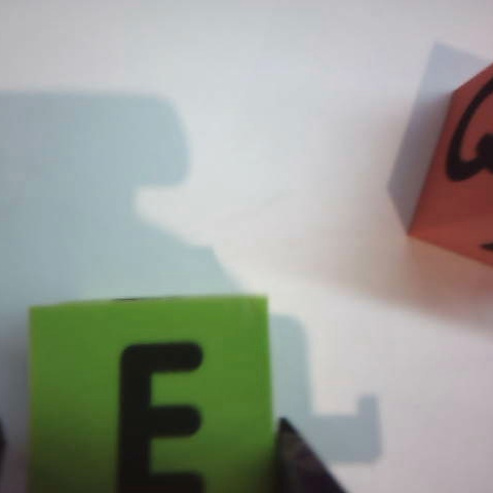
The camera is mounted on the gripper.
If a hook dragged the green block @ (83, 418) horizontally until it reached the nearer side edge of the picture, would it move right or left?
Answer:
left
To set a cup at the far right of the pair in the image, next to which object should it go, the green block @ (83, 418) or the orange block @ (457, 218)?
Answer:
the orange block
If the gripper needs to reach the orange block @ (457, 218), does it go left or right from the camera's viewpoint?
Answer:
right
If a horizontal line swept down the image from its top edge, which would it touch first, the orange block @ (457, 218) or the green block @ (83, 418)?
Answer:
the orange block
